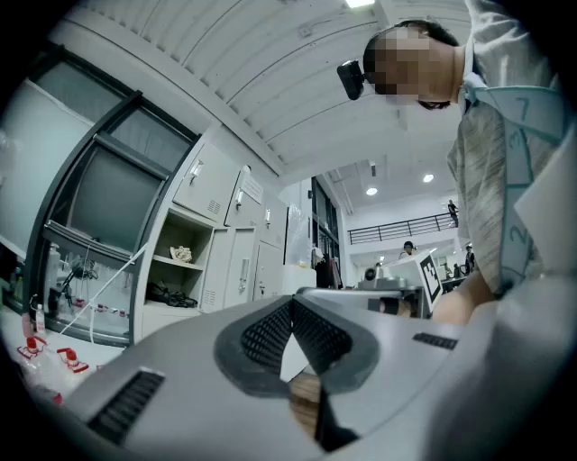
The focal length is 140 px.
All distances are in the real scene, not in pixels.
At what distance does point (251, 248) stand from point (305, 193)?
7.574 ft

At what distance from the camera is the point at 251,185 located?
876 mm

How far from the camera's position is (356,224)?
14.624ft

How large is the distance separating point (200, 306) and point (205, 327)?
0.651 meters

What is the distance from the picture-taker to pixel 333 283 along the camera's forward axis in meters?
2.173

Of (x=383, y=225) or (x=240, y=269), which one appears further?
(x=383, y=225)

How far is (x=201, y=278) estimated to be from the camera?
590mm

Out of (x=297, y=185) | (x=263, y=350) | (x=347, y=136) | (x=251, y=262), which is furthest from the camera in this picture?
(x=297, y=185)

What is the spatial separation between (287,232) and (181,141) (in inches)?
61.84

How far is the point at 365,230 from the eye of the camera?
167.63 inches

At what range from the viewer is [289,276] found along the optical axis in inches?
40.21

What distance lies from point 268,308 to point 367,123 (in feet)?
6.191

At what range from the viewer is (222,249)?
58.8 centimetres

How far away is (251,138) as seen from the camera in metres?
1.489

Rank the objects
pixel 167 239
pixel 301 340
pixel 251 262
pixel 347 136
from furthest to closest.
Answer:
pixel 347 136, pixel 167 239, pixel 251 262, pixel 301 340

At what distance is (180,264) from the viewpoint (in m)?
0.509

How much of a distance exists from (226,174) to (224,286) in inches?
24.40

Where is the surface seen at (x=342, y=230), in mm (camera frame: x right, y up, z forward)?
(1755, 7, 4299)

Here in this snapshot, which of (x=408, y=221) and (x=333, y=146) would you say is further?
(x=408, y=221)

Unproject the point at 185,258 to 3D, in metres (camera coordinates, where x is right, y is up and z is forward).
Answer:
(-0.487, -0.131, 0.543)

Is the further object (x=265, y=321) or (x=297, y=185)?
(x=297, y=185)

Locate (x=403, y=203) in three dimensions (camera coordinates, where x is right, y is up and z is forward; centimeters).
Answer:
(385.1, 91.9, 372.9)

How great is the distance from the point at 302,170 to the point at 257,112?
3.039 ft
